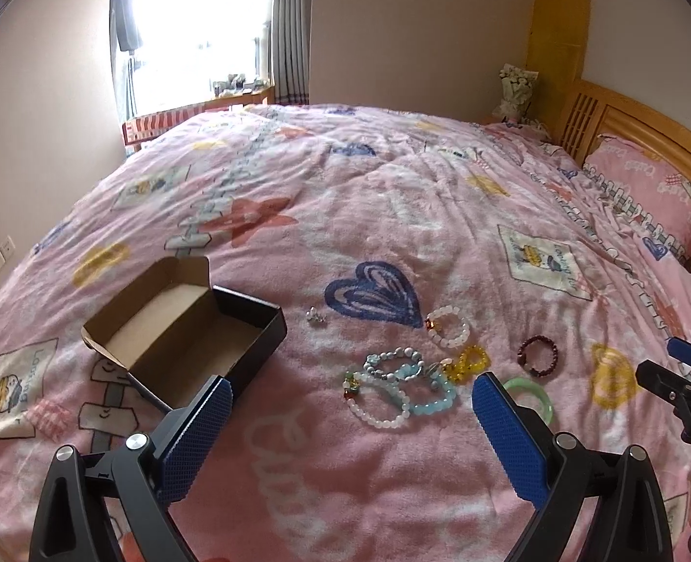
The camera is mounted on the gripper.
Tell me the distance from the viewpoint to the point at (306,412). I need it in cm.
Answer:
26.6
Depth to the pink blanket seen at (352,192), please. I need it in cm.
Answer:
59.4
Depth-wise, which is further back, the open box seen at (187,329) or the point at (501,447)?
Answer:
open box seen at (187,329)
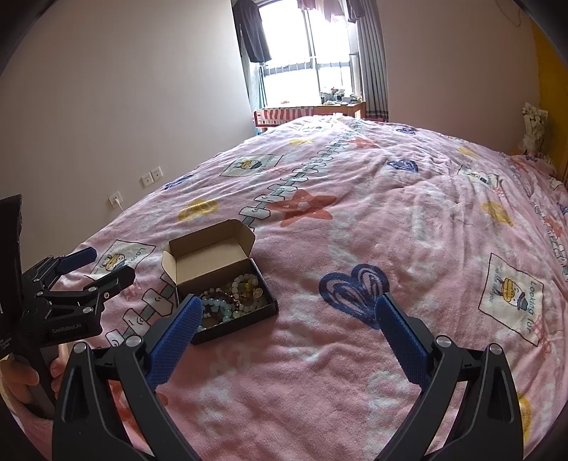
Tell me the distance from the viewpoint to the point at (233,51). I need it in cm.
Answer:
150.3
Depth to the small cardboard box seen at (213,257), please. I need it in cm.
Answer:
40.2
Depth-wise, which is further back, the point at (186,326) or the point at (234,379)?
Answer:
point at (234,379)
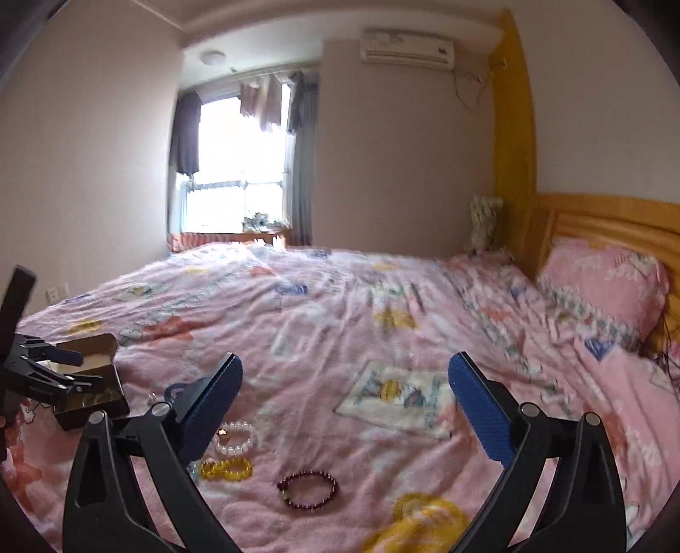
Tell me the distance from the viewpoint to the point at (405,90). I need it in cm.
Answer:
168.7
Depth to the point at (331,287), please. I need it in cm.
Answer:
92.7
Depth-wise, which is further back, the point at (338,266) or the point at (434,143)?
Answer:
point at (434,143)
